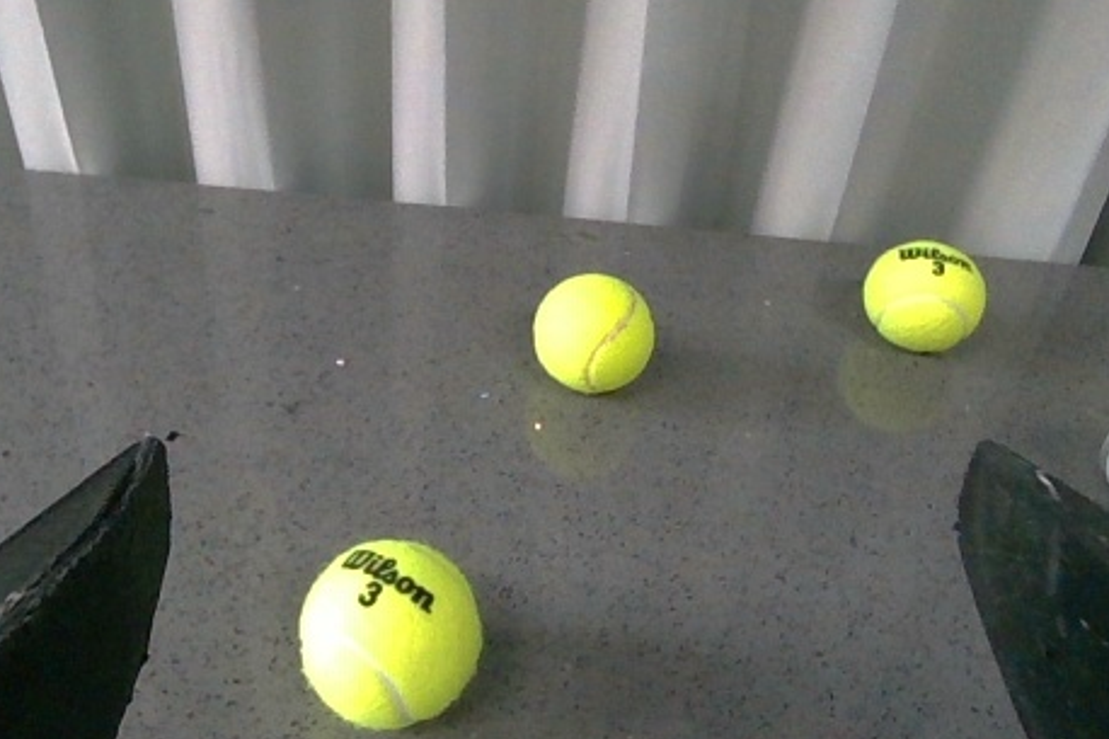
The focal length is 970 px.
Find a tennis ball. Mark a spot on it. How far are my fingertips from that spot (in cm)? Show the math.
Where the fingertips would meet: pixel (553, 482), depth ≈ 10.2 cm
Tennis ball: pixel (391, 636), depth ≈ 33.9 cm
Ahead = object depth − fingertip depth = 33.9 − 10.2 = 23.7 cm
Right of the fingertips ≈ -3.6 cm
Down from the fingertips ≈ 10.4 cm
Distance = √(ahead² + right² + down²) = √(23.7² + (-3.6)² + 10.4²) = 26.1 cm
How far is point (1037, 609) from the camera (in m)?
0.09
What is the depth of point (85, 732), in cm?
8.2
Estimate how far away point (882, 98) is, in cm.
65.6
